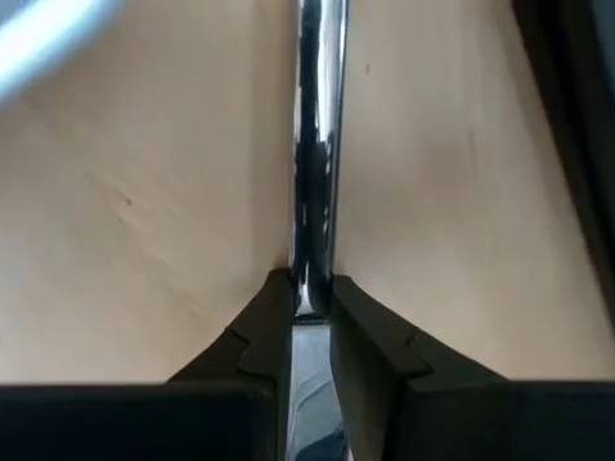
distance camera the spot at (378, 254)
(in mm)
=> 100 mm
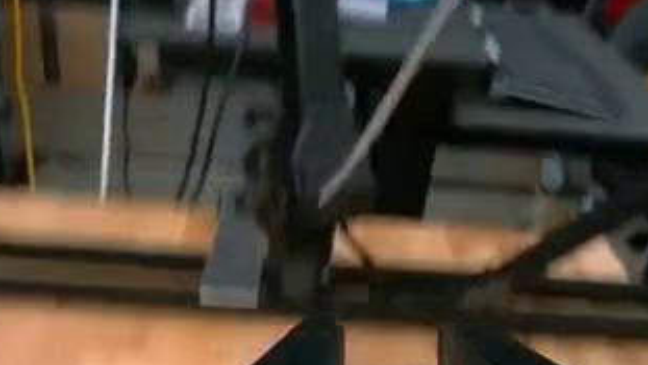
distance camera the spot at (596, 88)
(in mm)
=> 1014 mm
